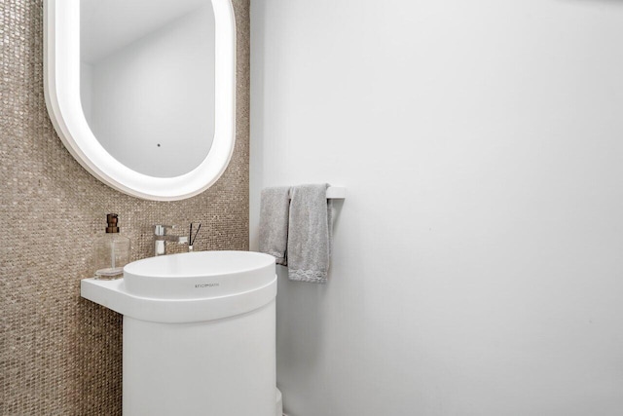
dist the gray towel located at (310, 234) to the oval washbasin located at (200, 275):
17.8 in.
closest between the soap dispenser located at (111, 251) and the oval washbasin located at (200, 275):
The oval washbasin.
camera depth of pixel (293, 308):
54.0 in.
real distance the soap dispenser located at (111, 251) to the white sink located at (188, 286):
14.7 in.
the gray towel located at (310, 234) behind pixel (455, 142) (depth):
7.3 in.
the white sink located at (188, 286) vs the towel bar located at (335, 193) nearer:
The white sink.
estimated depth of pixel (132, 169):
44.7 in.
